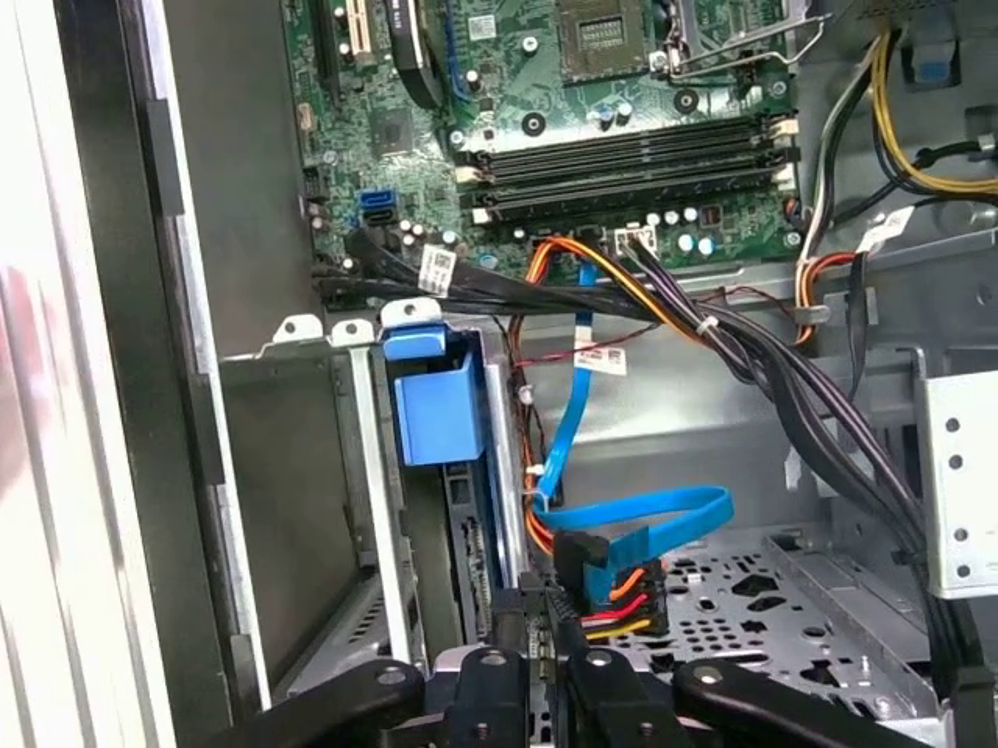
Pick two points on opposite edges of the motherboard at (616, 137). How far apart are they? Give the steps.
Real size ~ 24.2 cm
Opposite edges: (300, 137), (792, 137)
Size in pixels = 792 - 300 = 492 px
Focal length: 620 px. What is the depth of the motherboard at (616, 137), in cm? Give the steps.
Distance from the camera = focal length * real size / size in pixels = 620 * 24.2 / 492 = 30.5 cm
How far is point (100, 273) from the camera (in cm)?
16.7
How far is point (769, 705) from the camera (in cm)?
9.9
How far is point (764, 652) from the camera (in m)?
0.227
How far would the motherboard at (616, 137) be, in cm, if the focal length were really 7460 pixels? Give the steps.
Distance from the camera = focal length * real size / size in pixels = 7460 * 24.2 / 492 = 366.9 cm
